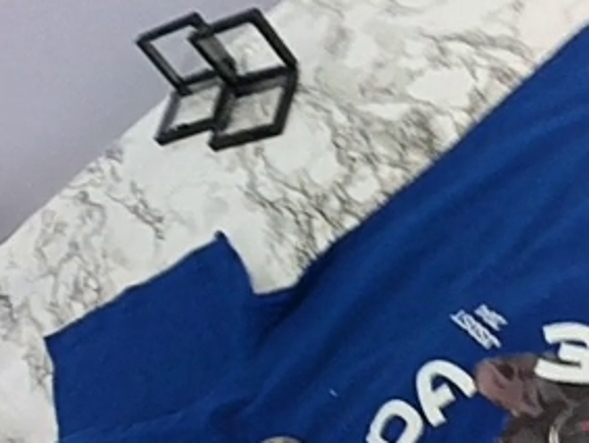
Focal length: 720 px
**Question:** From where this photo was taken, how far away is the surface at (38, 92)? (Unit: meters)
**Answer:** That's 0.702 meters.

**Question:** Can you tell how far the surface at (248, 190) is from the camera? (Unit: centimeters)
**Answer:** 53.9 centimeters from the camera.

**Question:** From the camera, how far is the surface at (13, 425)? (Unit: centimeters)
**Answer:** I'd say 50.8 centimeters.

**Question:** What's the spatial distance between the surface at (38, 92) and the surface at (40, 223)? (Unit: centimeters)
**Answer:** roughly 13.8 centimeters

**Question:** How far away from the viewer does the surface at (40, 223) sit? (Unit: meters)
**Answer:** Looks like 0.677 meters.

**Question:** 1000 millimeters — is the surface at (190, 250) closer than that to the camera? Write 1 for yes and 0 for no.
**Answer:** 1

